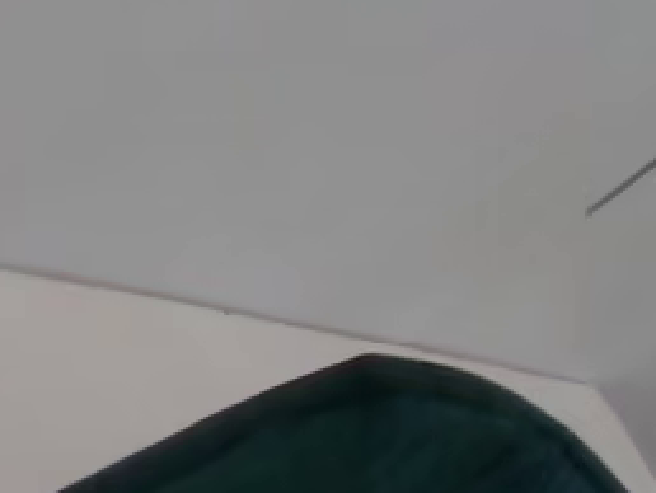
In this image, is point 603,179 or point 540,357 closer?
point 603,179

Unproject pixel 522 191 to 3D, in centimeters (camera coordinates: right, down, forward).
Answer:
(7.8, -2.2, 61.5)

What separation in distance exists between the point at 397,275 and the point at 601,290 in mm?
164

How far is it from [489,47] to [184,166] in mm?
108

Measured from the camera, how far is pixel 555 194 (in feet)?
2.071

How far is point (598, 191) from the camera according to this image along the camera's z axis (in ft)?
2.128

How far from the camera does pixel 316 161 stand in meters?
0.520

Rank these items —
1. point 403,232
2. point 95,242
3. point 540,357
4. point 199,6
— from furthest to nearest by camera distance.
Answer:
point 540,357 > point 403,232 > point 95,242 > point 199,6

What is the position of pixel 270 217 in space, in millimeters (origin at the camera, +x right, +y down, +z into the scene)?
(-20, -10, 539)

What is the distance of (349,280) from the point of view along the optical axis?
2.006 feet

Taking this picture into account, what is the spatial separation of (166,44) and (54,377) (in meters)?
0.114

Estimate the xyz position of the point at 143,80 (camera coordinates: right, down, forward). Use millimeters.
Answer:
(-52, -47, 439)

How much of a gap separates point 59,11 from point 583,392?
20.85 inches

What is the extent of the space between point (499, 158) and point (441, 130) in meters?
0.048

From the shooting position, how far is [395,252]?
0.610 metres

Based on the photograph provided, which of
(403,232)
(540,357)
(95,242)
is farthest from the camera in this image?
(540,357)

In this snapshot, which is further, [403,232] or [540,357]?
[540,357]

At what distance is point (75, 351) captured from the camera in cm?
49.2

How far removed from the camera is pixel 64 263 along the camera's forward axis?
0.502 metres

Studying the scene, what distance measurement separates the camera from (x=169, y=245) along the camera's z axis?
0.523 metres

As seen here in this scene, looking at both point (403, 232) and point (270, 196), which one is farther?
point (403, 232)

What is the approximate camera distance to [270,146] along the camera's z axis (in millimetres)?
498

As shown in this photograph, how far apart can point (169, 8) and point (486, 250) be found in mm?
265
